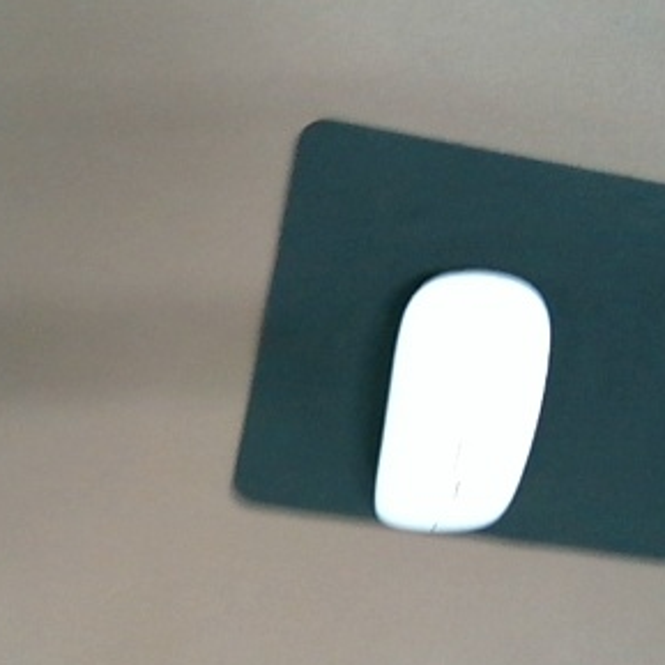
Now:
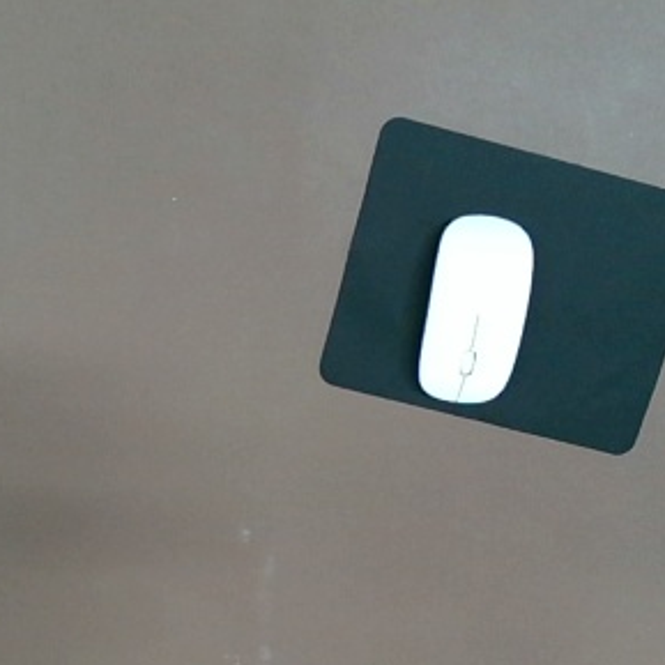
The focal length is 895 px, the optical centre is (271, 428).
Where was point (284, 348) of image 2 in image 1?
[177, 464]
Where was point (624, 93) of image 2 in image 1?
out of view
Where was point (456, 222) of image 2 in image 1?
[428, 285]
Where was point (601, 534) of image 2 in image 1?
[633, 650]
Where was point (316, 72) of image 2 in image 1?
[177, 48]
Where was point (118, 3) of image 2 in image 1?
out of view
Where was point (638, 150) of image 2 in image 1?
out of view
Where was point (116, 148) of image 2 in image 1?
out of view
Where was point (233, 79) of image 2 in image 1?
[35, 71]
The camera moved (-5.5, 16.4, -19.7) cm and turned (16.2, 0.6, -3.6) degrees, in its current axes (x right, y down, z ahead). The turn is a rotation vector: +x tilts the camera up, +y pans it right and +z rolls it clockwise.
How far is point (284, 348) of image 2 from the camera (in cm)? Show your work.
Match in image 1: (177, 464)
Lens distortion: small
With the camera's turn undone = (177, 464) rotated by (-16.2, -0.6, 3.6) degrees = (152, 721)
Parallax in y = 721 - 348 = 373 px
Pixels from centre = 721 - 428 = 293 px
Depth = (focal length × move down - pixels from centre × move ahead) / parallax = (895 × 16.4 - 293 × (-19.7)) / 373 = (14678 - (-5772.1)) / 373 = 20450.1 / 373 = 54.8 cm
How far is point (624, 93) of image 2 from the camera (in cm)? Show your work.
Match in image 1: out of view, so can't triangulate
Depth ≈ 51.4 cm
